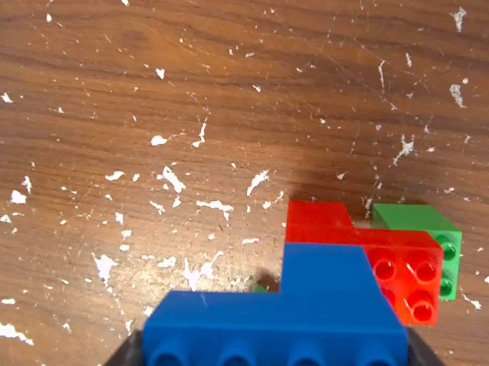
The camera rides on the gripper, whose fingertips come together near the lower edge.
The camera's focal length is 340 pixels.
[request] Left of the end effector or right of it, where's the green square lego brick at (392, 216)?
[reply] right
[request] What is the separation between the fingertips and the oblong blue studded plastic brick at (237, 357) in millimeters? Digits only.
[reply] 21
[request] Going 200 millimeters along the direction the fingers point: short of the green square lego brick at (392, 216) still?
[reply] no
